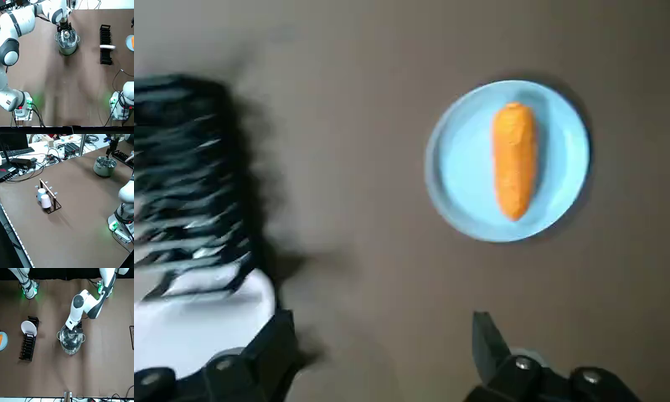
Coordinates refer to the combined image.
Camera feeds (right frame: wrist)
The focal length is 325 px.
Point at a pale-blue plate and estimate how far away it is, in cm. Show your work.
Pixel: (469, 192)
Edges: (425, 161), (590, 161)
Size in the image = 590 − 425 = 165 px
Physical size ≈ 19.0 cm
Distance from the camera = focal length × physical size ÷ size in the image = 325 × 19.0 ÷ 165 = 37.4 cm
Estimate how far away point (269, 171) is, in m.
0.389
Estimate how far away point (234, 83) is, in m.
0.364
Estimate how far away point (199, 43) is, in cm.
35.4
